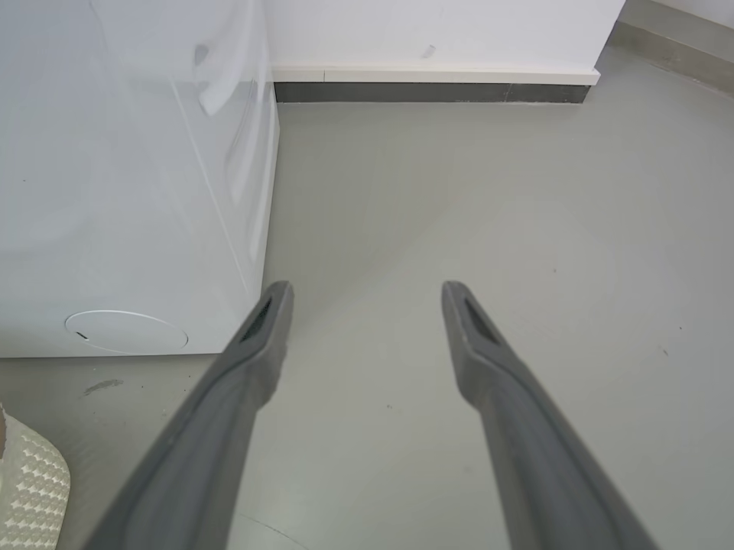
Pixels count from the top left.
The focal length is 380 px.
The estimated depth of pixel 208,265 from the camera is 29.8 cm.
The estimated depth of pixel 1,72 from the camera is 16.3 cm.
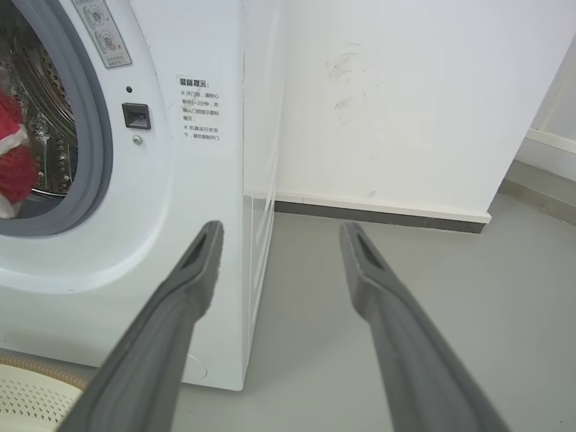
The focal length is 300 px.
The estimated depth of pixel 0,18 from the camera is 50.5 cm.
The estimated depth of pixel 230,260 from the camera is 32.1 cm.
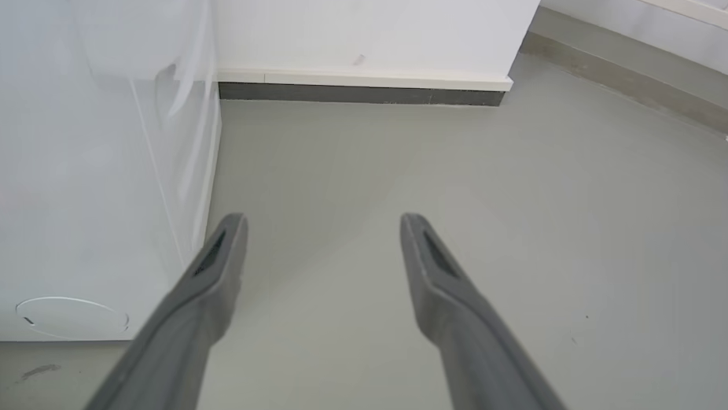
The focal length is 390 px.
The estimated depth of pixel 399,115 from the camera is 91.8 cm.
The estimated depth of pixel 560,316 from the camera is 61.4 cm.
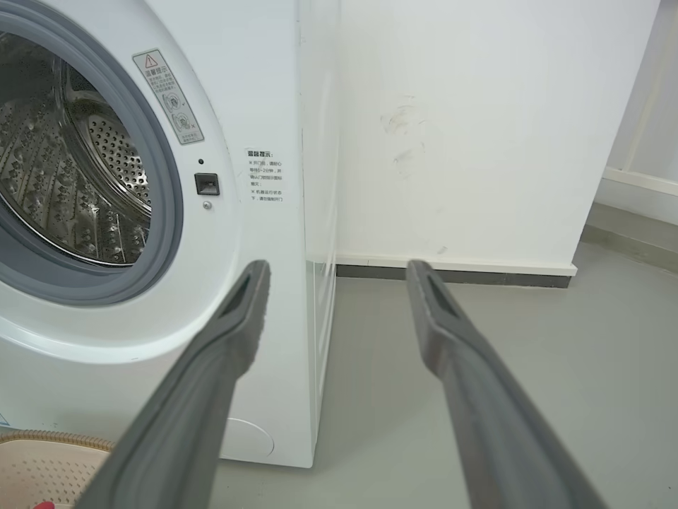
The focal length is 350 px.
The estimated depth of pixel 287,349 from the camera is 41.6 cm.
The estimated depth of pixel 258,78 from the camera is 27.4 cm.
